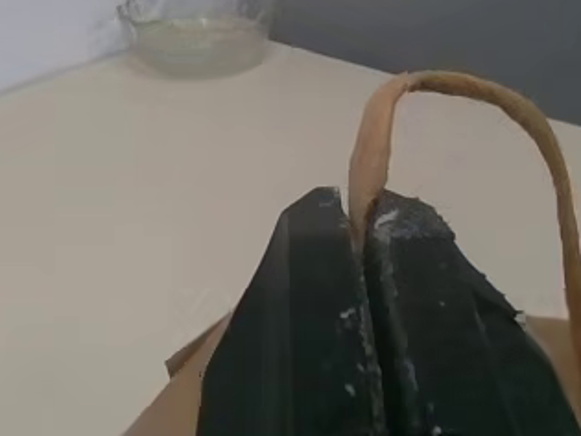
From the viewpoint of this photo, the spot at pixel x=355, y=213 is 9.0 cm away.
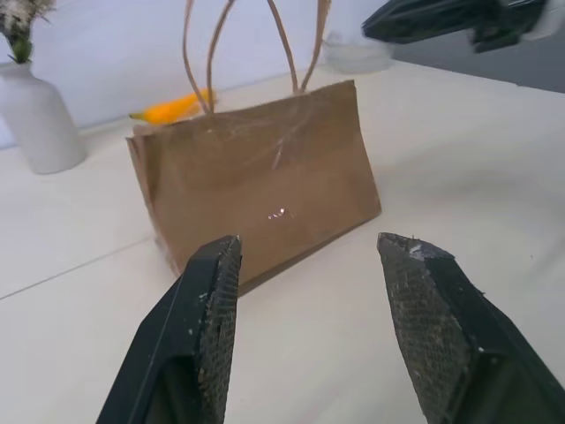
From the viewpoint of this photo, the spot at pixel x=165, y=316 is 6.6 cm away.
